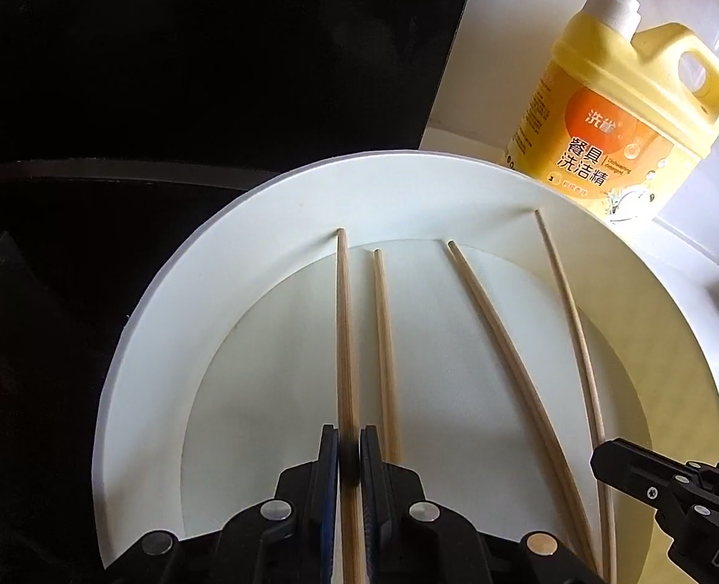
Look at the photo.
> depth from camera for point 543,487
15.1 cm
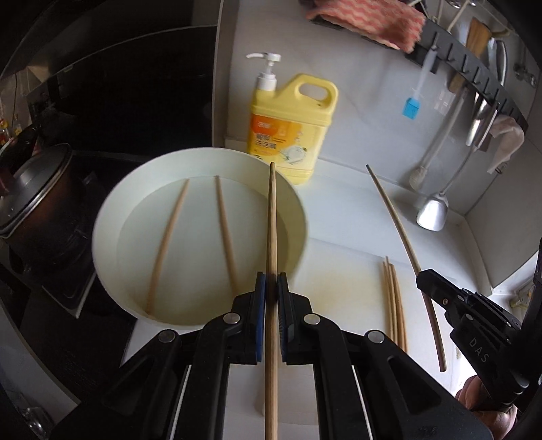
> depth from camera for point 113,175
37.3 cm
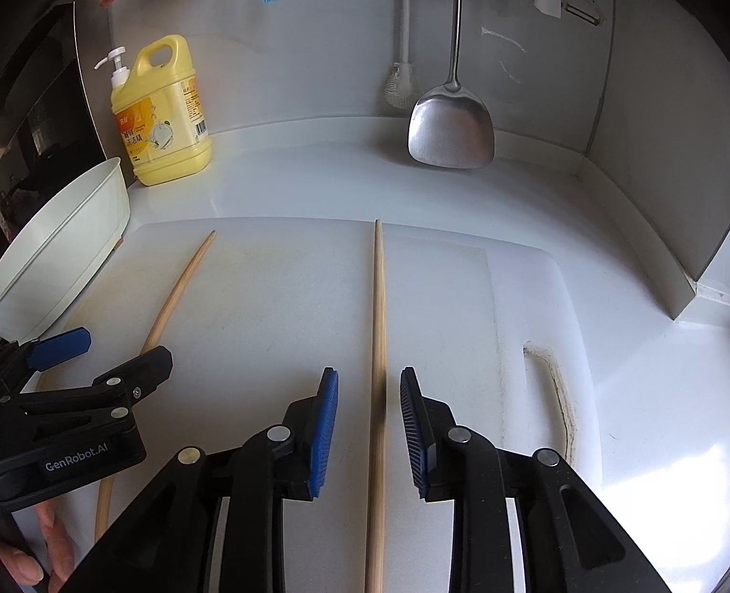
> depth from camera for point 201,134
31.8 cm
